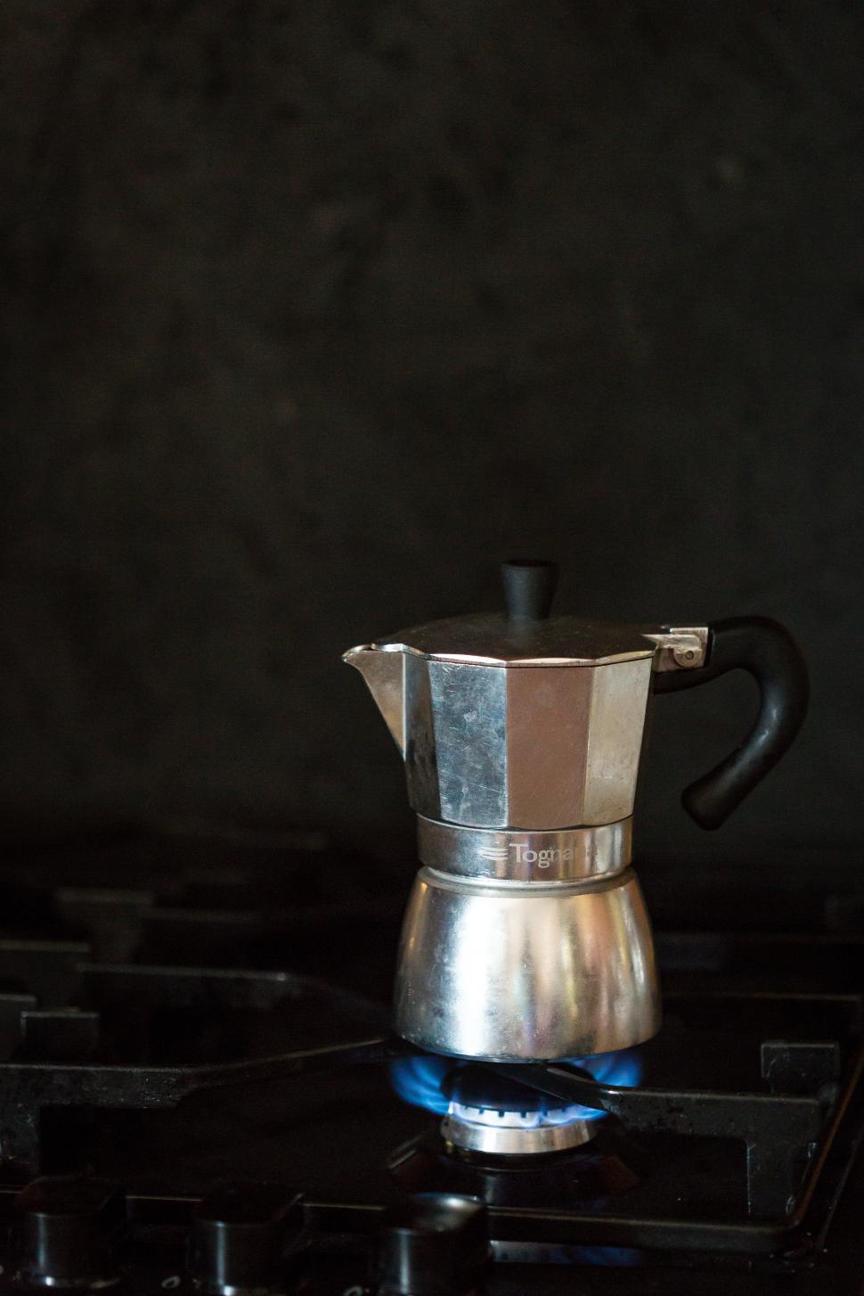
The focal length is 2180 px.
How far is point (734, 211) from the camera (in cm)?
98.1
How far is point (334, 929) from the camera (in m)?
0.925
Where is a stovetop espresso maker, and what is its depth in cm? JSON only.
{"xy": [547, 813], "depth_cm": 72.7}
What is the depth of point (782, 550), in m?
0.998
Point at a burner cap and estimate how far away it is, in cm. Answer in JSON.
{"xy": [509, 1118], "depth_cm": 71.9}
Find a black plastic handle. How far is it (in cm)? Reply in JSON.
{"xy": [773, 708], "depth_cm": 76.1}
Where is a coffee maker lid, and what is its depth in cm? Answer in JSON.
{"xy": [521, 642], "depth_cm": 72.6}
